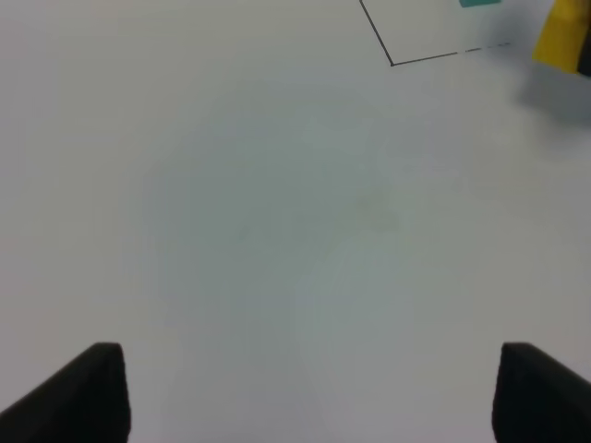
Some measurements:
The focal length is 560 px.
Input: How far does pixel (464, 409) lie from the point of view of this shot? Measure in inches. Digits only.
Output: 13.0
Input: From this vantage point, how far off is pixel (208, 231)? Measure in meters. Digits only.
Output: 0.419
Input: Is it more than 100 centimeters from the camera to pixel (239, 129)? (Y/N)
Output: N
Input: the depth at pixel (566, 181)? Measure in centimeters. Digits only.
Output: 44.9
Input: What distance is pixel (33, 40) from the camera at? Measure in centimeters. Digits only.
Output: 57.6
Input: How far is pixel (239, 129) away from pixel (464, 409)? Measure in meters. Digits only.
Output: 0.289
